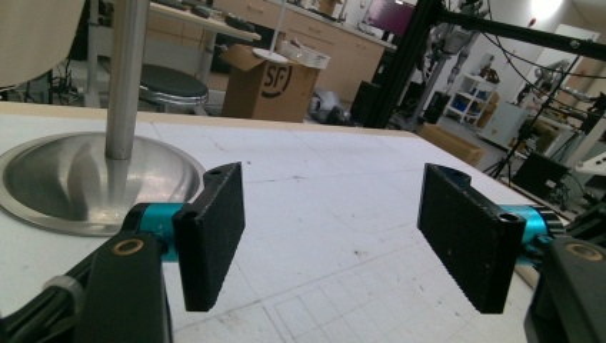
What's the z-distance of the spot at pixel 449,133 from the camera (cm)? Around 232.1 centimetres
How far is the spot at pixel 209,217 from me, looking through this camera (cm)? Around 7.2 centimetres
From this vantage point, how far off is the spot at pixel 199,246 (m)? Around 0.068 metres
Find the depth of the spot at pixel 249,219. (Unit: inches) Around 10.3 inches
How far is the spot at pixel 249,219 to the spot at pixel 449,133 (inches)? Around 93.6 inches
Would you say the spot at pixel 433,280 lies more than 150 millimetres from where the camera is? Yes
